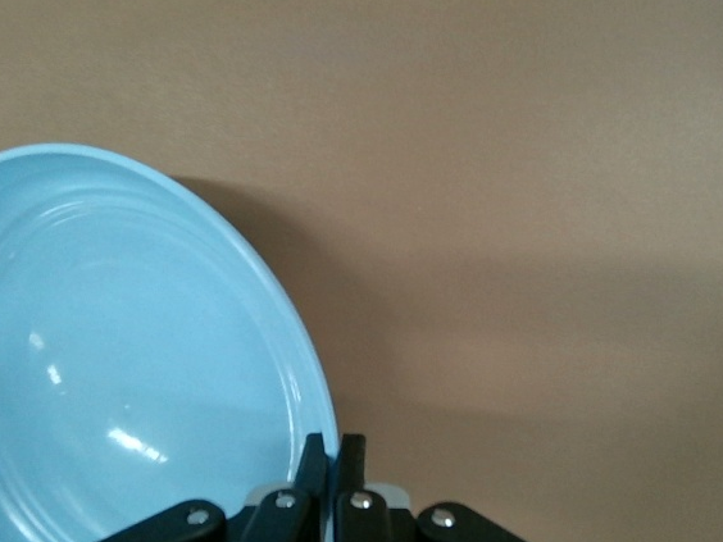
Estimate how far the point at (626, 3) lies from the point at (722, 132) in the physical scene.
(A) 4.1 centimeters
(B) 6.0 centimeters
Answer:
B
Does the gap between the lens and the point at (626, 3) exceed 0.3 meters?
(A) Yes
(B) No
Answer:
B
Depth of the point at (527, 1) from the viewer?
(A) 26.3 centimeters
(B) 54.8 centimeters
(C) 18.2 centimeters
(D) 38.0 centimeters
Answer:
C
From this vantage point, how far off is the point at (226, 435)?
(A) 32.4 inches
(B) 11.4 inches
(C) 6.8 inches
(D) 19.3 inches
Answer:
C
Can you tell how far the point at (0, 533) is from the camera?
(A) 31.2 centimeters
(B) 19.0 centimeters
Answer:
B
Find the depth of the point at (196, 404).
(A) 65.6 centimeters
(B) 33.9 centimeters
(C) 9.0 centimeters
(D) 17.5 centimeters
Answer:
D
